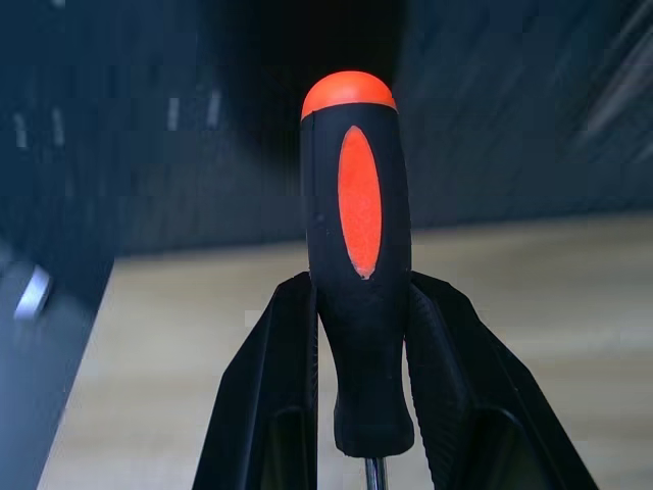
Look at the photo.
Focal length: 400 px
Work out how far point (444, 391) is from the camera's viewpoint. (Unit: meters) A rough figure will do.
around 0.07 m
Is point (171, 64) farther from the camera than the haft at pixel (357, 255)? (yes/no)
yes
Quick one: point (126, 67) or point (341, 178), which is farther out from the camera?
point (126, 67)
